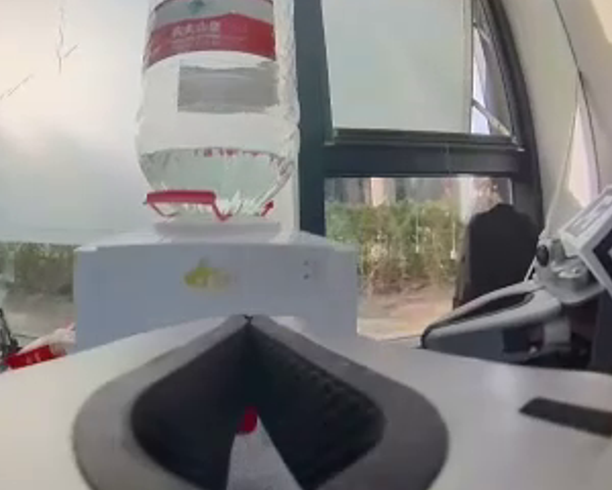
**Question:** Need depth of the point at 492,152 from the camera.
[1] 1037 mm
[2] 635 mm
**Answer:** 1

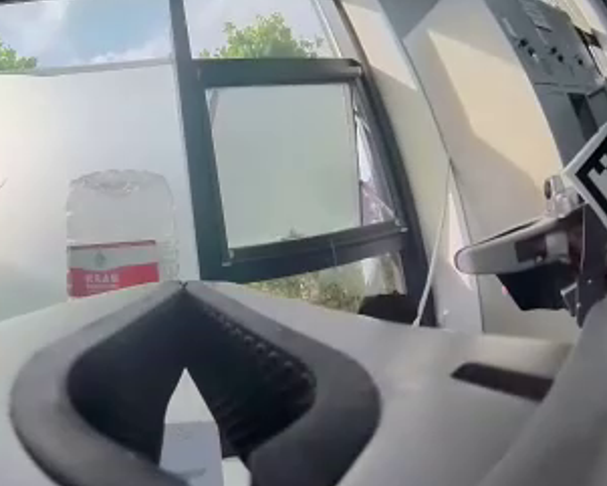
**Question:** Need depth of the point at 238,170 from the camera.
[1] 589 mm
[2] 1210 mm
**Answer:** 2

